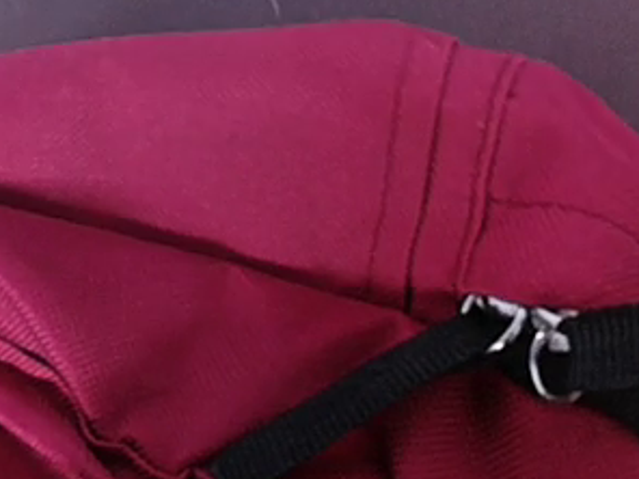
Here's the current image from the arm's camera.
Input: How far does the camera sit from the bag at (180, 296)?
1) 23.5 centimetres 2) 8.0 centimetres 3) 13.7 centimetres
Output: 3) 13.7 centimetres
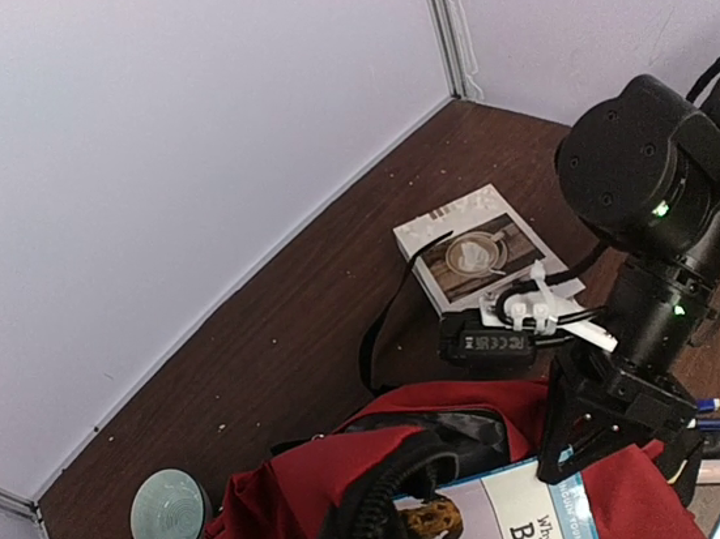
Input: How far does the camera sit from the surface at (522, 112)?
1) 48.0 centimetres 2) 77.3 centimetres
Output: 2) 77.3 centimetres
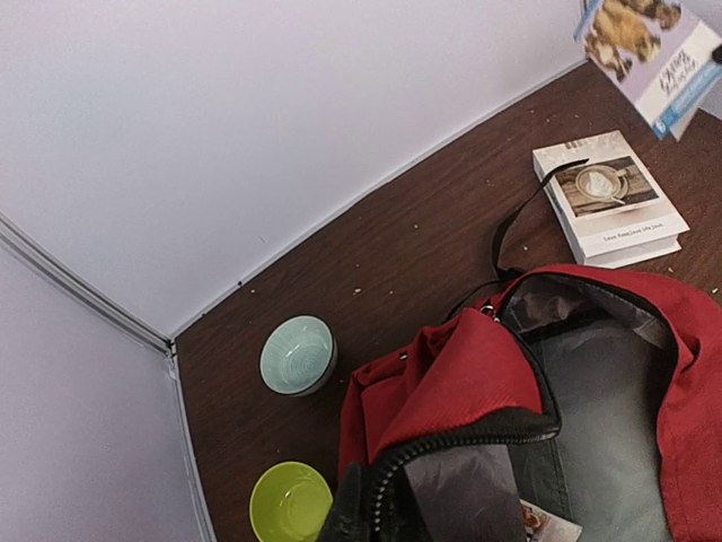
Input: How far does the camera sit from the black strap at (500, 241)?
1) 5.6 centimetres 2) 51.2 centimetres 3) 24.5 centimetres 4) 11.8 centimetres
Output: 2) 51.2 centimetres
